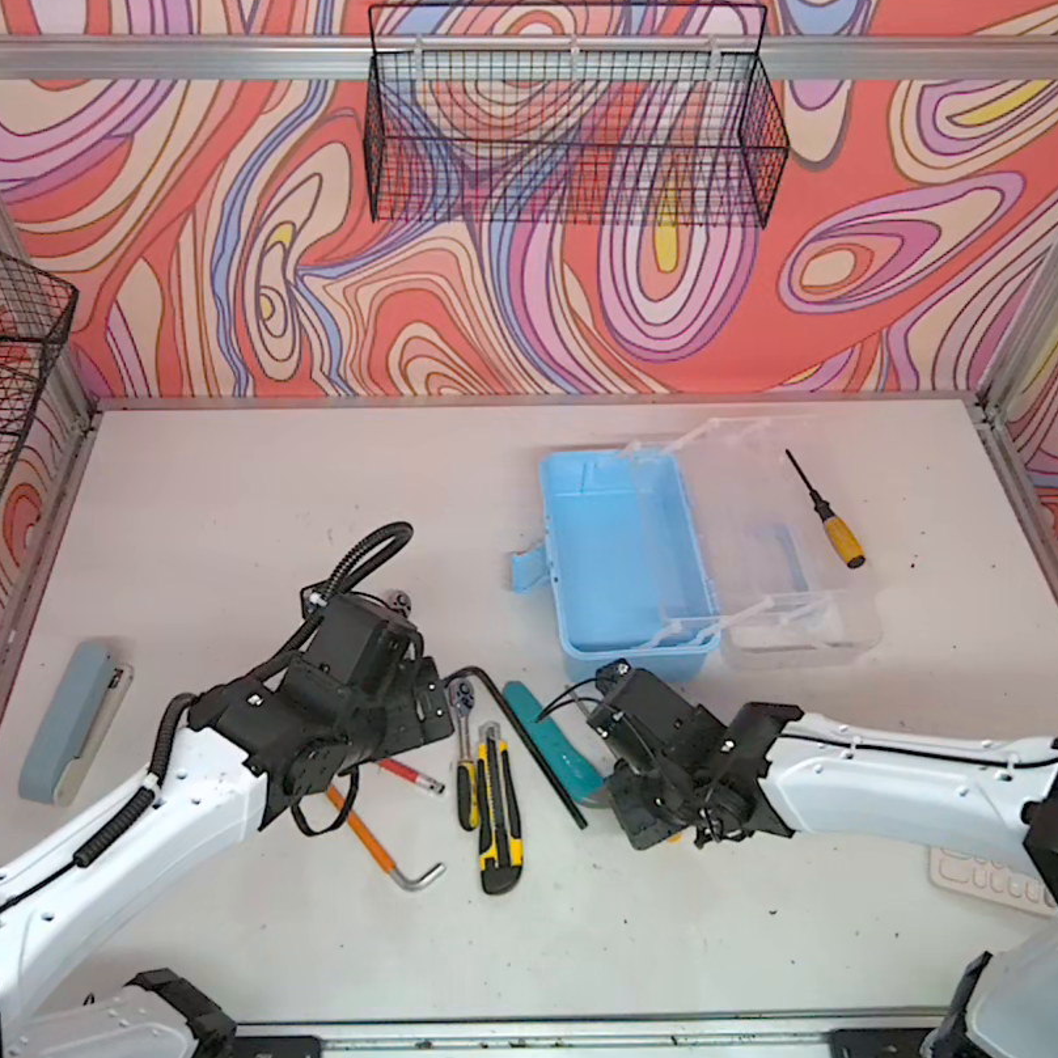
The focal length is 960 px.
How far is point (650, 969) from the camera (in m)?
0.809
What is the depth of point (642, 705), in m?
0.702
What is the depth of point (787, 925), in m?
0.834
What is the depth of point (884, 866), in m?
0.862
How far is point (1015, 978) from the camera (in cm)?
59.9
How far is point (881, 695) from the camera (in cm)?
98.0
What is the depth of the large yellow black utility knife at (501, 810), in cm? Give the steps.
Endpoints: (501, 727), (501, 893)
Physical span ~ 15.3 cm
Span in pixels = 893 - 727 = 166 px
Depth = focal length * physical span / span in pixels = 960 * 15.3 / 166 = 88.5 cm
